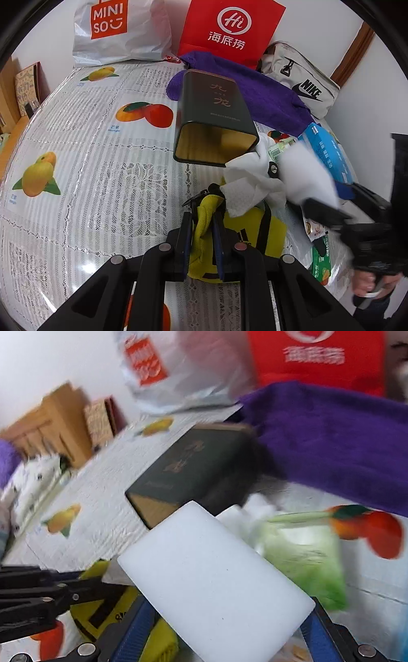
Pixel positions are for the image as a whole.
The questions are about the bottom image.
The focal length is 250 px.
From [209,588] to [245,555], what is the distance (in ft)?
0.073

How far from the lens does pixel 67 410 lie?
2.652ft

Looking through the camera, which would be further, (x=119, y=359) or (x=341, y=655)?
(x=119, y=359)

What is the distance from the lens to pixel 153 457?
15.07 inches

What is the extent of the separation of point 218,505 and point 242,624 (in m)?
0.133

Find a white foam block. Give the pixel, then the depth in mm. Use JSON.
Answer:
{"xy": [214, 596], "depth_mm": 97}

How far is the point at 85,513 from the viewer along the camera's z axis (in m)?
0.333

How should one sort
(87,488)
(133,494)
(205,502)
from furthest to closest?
(87,488) > (133,494) > (205,502)

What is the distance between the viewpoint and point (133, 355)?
0.401 m

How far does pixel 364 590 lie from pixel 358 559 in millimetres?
30

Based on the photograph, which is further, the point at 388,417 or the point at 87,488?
the point at 87,488

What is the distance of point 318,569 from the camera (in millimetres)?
148

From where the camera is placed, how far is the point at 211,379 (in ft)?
1.360

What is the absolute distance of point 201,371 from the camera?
0.398 metres

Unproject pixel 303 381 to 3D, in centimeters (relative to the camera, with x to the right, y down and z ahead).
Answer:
(16.3, -20.5, 37.5)

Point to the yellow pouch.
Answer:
[150,649]

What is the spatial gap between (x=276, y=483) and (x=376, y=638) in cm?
18.3

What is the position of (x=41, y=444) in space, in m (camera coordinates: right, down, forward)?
(-0.889, -0.315, 1.149)

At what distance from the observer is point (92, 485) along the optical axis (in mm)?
386
